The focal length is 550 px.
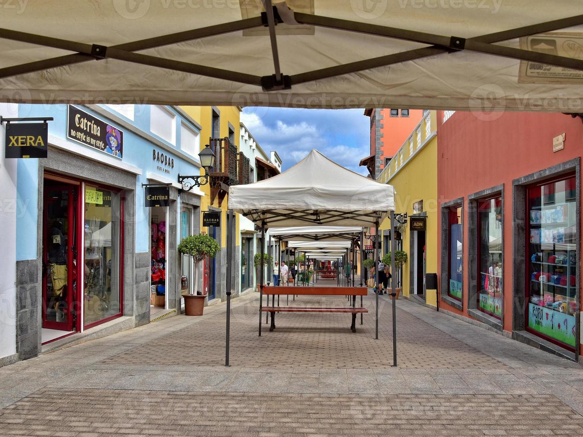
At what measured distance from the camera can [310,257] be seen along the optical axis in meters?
40.4

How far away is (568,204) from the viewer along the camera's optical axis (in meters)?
7.76

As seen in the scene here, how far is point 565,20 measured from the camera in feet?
8.98

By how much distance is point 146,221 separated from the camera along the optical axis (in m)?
11.3

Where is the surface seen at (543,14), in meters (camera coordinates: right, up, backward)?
(1.25, 1.02, -2.78)

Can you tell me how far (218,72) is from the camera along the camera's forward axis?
304 cm

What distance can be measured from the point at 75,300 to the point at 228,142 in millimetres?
9382

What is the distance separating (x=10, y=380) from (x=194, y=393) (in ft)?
6.82

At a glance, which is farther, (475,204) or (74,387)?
(475,204)

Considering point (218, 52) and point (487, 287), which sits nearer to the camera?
point (218, 52)

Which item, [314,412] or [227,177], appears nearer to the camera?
[314,412]

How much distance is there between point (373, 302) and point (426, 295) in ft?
7.08

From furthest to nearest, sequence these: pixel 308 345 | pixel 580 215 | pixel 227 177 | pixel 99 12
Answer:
pixel 227 177
pixel 308 345
pixel 580 215
pixel 99 12

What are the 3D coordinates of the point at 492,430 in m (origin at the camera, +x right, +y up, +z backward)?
(1.58, -1.67, -4.38)

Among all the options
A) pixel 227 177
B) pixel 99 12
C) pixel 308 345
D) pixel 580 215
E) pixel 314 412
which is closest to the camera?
pixel 99 12

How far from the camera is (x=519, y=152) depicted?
9.30 metres

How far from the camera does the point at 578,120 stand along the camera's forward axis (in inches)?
282

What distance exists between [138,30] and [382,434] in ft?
11.0

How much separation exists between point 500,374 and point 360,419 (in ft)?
8.13

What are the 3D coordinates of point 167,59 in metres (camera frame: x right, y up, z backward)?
(-0.67, 0.86, -2.98)

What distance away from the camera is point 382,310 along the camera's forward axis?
15285 mm

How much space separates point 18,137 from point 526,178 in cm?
739

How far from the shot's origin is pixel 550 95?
3.13 m
